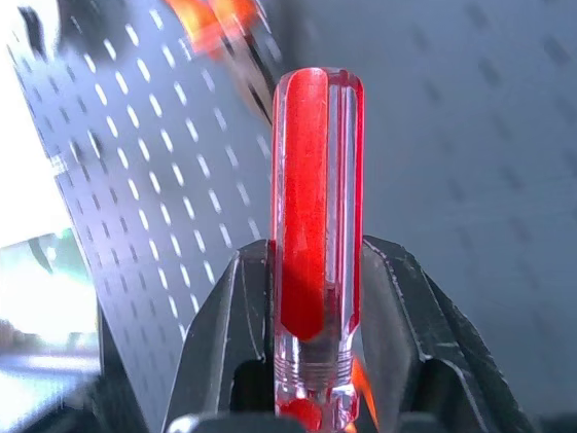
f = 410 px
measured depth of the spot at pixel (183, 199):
0.273 m
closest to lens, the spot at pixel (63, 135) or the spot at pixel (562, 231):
the spot at pixel (562, 231)
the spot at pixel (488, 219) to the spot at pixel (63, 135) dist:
0.314 m
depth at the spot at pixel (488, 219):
0.193 m
